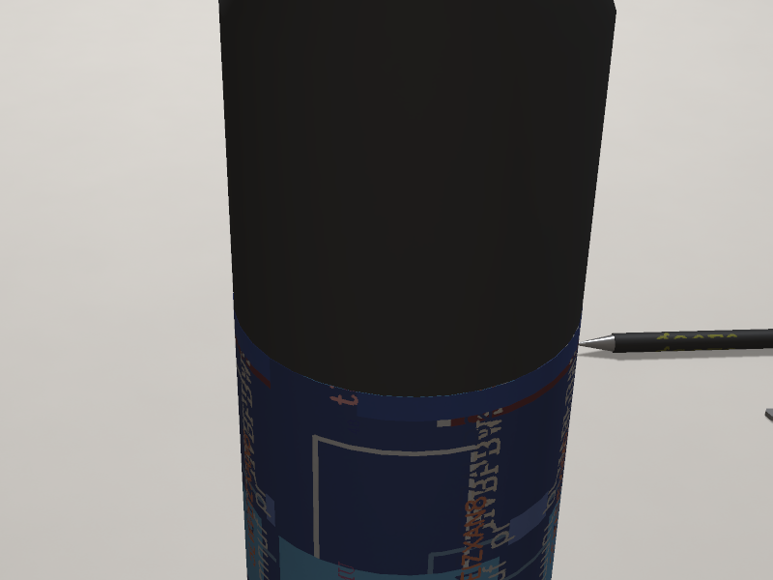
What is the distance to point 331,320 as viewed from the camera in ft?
0.958

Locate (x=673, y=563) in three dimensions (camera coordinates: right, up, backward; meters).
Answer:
(0.103, -0.098, -0.476)

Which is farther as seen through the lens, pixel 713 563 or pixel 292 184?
pixel 713 563

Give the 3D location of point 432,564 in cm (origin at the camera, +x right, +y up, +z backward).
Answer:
(1.1, -6.7, -32.6)

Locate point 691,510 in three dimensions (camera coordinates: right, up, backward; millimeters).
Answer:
(115, -83, -500)

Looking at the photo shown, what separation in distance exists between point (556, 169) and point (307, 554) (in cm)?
12.0

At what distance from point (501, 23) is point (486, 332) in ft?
0.229

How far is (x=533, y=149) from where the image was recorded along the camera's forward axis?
0.273m

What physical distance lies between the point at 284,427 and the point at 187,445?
0.219 metres

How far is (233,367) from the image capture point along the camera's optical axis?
573 millimetres

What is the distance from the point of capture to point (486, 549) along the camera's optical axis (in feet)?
1.081

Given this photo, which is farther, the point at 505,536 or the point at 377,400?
the point at 505,536

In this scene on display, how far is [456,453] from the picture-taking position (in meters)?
0.309

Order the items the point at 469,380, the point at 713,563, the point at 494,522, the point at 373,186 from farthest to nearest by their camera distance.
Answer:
the point at 713,563, the point at 494,522, the point at 469,380, the point at 373,186

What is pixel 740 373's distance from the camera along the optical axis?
0.576 metres

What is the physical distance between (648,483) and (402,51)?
30.0cm

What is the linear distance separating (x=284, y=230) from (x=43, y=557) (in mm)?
237

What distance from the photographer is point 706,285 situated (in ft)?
2.093

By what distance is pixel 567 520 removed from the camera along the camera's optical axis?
19.45 inches

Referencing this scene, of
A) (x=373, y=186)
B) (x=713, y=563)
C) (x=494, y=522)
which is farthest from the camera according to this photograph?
(x=713, y=563)

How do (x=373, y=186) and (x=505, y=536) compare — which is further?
(x=505, y=536)

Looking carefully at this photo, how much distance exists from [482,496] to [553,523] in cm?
4.2

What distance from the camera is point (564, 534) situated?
48.8cm
